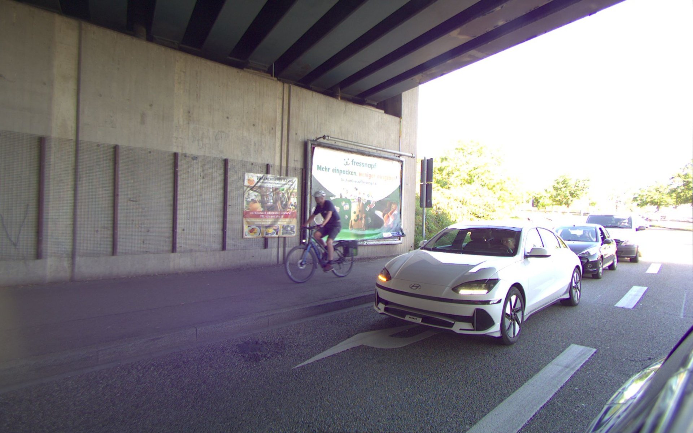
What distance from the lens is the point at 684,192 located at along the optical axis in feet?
153

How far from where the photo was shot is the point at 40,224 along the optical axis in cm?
601

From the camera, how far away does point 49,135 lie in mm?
6095

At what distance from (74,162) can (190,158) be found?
1.97 meters

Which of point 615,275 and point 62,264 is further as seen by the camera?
point 615,275

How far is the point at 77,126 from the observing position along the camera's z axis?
638cm

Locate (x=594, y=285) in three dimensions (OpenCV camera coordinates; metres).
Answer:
(5.71, 1.58, 8.10)

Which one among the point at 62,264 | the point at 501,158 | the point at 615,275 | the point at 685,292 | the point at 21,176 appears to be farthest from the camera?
the point at 501,158

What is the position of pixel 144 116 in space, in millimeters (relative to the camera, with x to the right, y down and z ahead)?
(-3867, -1802, 7022)

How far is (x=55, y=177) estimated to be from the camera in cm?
619

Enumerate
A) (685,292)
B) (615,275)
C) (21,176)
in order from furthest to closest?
(615,275) → (685,292) → (21,176)

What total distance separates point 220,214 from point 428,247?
4.72m

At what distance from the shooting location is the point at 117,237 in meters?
6.71

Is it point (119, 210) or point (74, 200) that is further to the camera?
point (119, 210)

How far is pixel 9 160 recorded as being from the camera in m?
5.78

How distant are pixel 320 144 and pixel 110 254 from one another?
212 inches

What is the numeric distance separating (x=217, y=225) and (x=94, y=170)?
249 centimetres

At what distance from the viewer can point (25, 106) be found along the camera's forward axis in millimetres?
5897

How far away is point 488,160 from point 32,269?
5681 centimetres

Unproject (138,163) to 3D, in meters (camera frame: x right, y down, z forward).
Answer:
(-3.95, -0.91, 6.95)

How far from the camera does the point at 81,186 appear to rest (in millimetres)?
6384

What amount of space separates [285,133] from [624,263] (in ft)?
39.6

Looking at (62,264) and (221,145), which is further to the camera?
(221,145)
